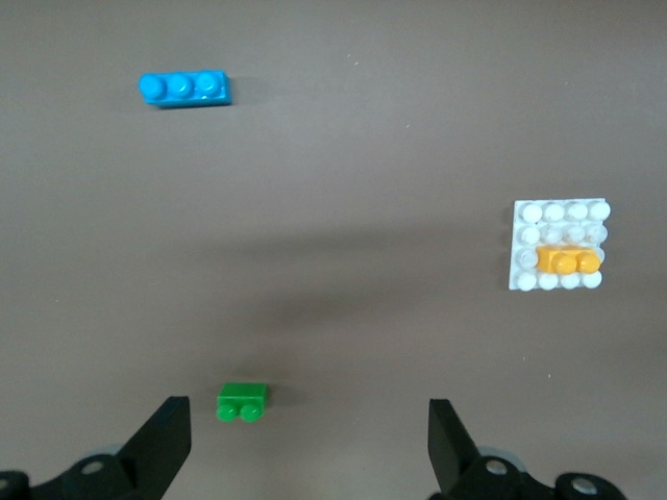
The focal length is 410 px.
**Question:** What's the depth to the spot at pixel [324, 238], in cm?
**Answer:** 55.2 cm

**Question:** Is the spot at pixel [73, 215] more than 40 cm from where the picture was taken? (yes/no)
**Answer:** yes

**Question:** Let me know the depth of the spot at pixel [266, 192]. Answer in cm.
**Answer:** 53.5 cm

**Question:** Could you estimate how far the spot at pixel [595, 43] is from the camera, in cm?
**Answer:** 51.3 cm

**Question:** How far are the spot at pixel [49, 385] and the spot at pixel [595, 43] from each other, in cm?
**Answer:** 88.3 cm

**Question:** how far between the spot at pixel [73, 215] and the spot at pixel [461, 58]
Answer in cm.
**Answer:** 54.3 cm

